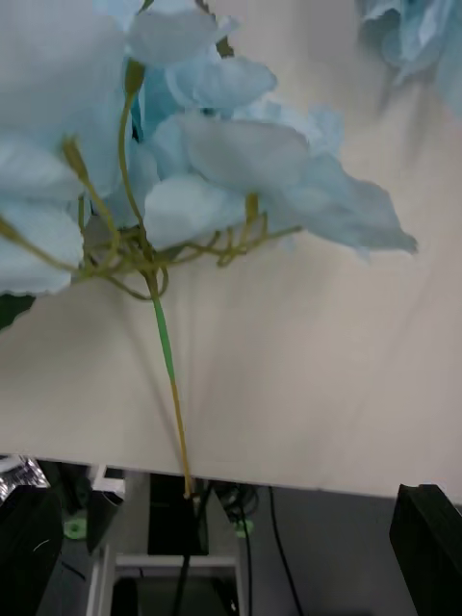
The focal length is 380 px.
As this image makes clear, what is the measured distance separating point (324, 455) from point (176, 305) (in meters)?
0.154

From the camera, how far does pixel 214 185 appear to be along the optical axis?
0.118 m

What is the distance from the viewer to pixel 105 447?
211mm

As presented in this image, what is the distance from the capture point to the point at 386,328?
0.780ft

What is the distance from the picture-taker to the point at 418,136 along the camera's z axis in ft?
0.657

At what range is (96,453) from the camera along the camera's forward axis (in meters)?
0.211

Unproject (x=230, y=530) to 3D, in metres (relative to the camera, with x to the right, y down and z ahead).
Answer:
(0.002, 0.316, 0.531)

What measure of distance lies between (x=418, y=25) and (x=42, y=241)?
0.554ft

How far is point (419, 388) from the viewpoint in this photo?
263mm

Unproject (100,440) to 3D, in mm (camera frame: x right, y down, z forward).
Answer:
(-71, 74, 209)

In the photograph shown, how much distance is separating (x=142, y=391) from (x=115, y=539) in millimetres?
373

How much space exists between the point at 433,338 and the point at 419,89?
0.495 feet

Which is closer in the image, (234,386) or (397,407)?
(234,386)

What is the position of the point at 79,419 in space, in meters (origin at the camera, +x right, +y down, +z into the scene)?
(-0.080, 0.060, 0.202)

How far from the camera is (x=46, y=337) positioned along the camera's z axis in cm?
18.3

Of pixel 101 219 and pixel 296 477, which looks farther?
pixel 296 477

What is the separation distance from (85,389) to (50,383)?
1.7cm

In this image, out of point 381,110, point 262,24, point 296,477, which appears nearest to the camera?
point 262,24

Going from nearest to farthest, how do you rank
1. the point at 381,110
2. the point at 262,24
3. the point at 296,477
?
the point at 262,24
the point at 381,110
the point at 296,477

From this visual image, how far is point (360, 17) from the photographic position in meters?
0.173

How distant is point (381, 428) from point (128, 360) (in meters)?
0.185

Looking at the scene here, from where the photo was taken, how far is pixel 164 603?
42.9 centimetres

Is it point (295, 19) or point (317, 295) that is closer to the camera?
point (295, 19)
